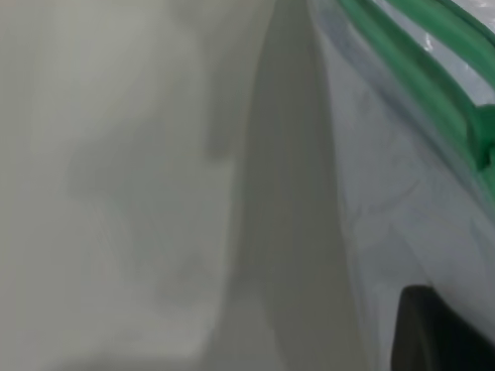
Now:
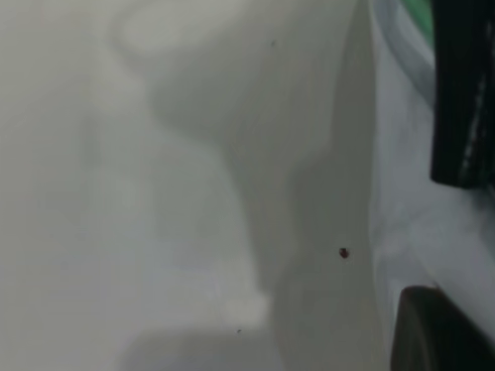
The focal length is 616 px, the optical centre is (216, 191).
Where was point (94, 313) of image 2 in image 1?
[94, 216]
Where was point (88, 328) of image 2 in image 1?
[86, 230]
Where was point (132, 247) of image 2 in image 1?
[139, 162]
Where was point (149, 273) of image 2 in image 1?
[153, 189]
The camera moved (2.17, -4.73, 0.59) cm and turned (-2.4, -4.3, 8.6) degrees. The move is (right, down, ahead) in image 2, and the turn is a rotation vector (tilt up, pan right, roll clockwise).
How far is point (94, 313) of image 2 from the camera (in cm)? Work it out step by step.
Same point in image 1: (94, 216)
Lens distortion: small
Corrected for the turn = (94, 216) rotated by (2.4, 4.3, -8.6) degrees = (144, 204)
Parallax in y = 204 - 313 = -109 px
Pixels from centre = 204 - 191 = 13 px
Depth = (focal length * move down - pixels from centre * move ahead) / parallax = (616 * (-4.73) - 13 * 0.59) / (-109) = (-2913.68 - 7.67) / (-109) = -2921.35 / (-109) = 26.8 cm
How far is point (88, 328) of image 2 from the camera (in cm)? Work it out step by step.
Same point in image 1: (86, 230)
Lens distortion: small
Corrected for the turn = (86, 230) rotated by (2.4, 4.3, -8.6) degrees = (139, 219)
Parallax in y = 219 - 328 = -109 px
Pixels from centre = 219 - 191 = 28 px
Depth = (focal length * move down - pixels from centre * move ahead) / parallax = (616 * (-4.73) - 28 * 0.59) / (-109) = (-2913.68 - 16.52) / (-109) = -2930.2 / (-109) = 26.9 cm
